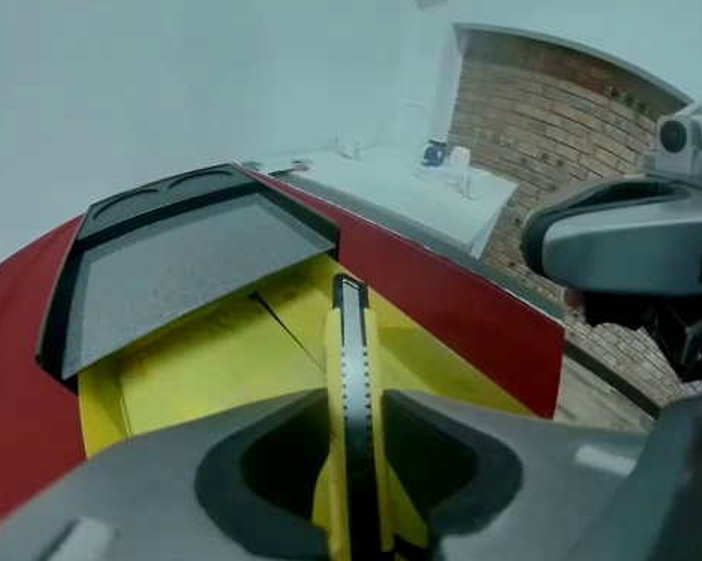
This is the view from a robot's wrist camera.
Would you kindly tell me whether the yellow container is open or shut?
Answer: It is open.
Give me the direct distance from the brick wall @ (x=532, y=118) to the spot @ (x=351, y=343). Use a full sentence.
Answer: The vector from the brick wall @ (x=532, y=118) to the spot @ (x=351, y=343) has a length of 1.324 metres.
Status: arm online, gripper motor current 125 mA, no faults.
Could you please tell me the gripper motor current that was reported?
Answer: The reported gripper motor current is 125 mA.
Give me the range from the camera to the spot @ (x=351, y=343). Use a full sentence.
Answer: The spot @ (x=351, y=343) has a depth from the camera of 0.112 metres.
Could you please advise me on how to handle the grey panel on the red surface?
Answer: Grip it gently by its raised dark rim and move it slowly so that it doesn't knock anything nearby.
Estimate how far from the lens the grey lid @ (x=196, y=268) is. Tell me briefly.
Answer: The grey lid @ (x=196, y=268) is at a depth of 0.154 metres.
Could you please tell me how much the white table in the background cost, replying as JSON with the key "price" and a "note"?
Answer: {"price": null, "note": "The photo can't show what the table cost."}
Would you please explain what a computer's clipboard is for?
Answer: A clipboard temporarily holds content you have copied or cut so that you can paste it elsewhere.
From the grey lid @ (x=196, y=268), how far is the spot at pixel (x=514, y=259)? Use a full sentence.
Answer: Between the grey lid @ (x=196, y=268) and the spot at pixel (x=514, y=259), the distance is 1.413 metres.
